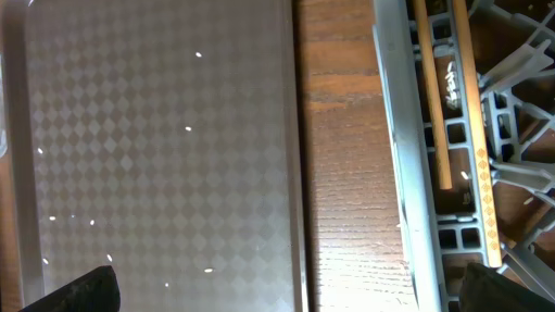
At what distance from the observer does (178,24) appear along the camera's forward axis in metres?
0.303

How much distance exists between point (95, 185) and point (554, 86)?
0.372 m

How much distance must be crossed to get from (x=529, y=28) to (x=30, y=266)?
1.556 ft

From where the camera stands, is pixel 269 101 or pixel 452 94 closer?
pixel 452 94

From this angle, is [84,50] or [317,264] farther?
[84,50]

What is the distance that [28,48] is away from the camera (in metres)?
0.364

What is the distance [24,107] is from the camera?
1.200 ft

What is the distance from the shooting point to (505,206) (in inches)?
8.80

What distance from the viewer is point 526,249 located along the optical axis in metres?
0.197

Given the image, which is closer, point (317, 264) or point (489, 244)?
point (489, 244)

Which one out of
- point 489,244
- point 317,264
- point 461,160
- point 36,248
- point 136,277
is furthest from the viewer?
point 36,248

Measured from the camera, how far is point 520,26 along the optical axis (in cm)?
20.6

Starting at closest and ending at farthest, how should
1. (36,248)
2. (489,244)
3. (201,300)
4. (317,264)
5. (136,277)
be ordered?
1. (489,244)
2. (317,264)
3. (201,300)
4. (136,277)
5. (36,248)

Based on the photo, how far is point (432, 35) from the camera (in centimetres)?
21.8

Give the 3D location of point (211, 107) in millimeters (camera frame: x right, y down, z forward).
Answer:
(-54, -40, 294)

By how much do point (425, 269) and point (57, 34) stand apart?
0.381 meters

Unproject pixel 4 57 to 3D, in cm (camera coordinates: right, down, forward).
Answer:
(-27.2, -9.9, 36.1)

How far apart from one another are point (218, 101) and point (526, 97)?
217mm

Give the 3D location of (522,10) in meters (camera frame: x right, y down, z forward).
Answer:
(0.154, -0.091, 0.215)

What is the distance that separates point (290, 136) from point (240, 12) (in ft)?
0.351

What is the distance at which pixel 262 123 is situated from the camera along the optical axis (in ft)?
0.914

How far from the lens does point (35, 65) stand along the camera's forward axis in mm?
361

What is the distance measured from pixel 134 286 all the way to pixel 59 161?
0.474ft
